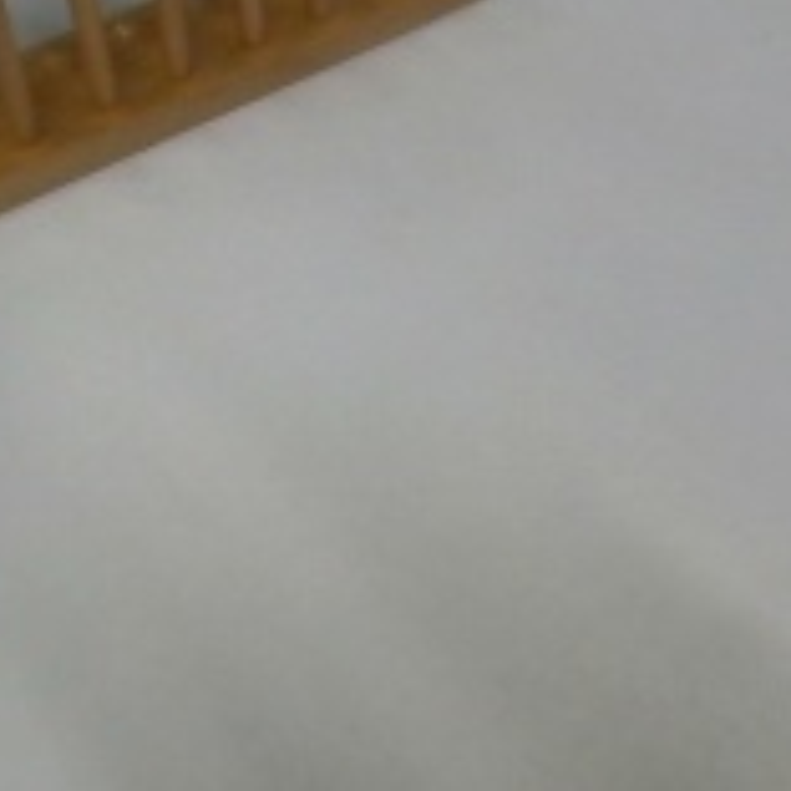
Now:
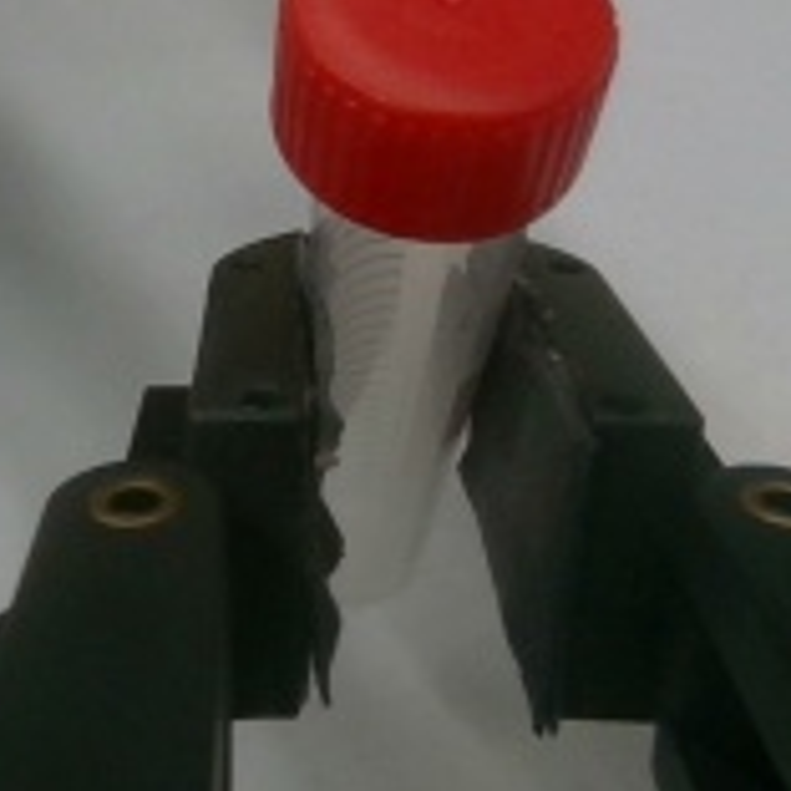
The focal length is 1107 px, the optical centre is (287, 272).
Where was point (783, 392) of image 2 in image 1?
[658, 548]
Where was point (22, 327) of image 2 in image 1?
[6, 539]
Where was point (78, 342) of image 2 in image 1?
[54, 549]
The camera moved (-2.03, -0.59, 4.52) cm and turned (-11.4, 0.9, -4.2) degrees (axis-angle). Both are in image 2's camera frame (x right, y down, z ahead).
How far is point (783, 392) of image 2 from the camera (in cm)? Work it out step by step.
Match in image 1: (658, 548)
Lens distortion: small
Without the rotation = (658, 548) rotated by (11.4, -0.9, 4.2) degrees = (615, 346)
Shift in x = 615 − 783 = -168 px
Pixels from centre = 615 − 287 = 328 px
Depth = (focal length × move right − pixels from centre × move ahead) ÷ shift = (1107 × (-2.03) − 328 × 4.52) ÷ (-168) = (-2247.21 − 1482.56) ÷ (-168) = -3729.77 ÷ (-168) = 22.2 cm
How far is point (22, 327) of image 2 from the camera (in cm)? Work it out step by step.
Match in image 1: (6, 539)
Lens distortion: small
Without the rotation = (6, 539) rotated by (11.4, -0.9, 4.2) degrees = (-16, 293)
Shift in x = -16 − 22 = -38 px
Pixels from centre = -16 − 287 = -303 px
Depth = (focal length × move right − pixels from centre × move ahead) ÷ shift = (1107 × (-2.03) − (-303) × 4.52) ÷ (-38) = (-2247.21 − (-1369.56)) ÷ (-38) = -877.65 ÷ (-38) = 23.1 cm
